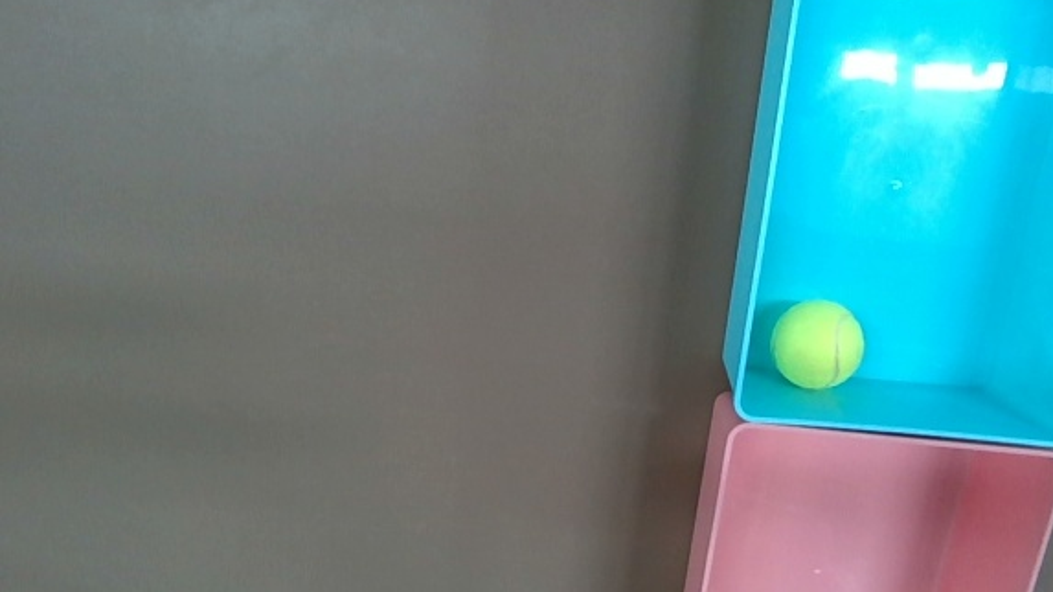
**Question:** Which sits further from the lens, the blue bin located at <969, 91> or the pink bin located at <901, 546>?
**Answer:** The pink bin.

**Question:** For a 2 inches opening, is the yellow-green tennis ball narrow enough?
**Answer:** No.

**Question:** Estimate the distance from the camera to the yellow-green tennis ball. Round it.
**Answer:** About 20 inches.

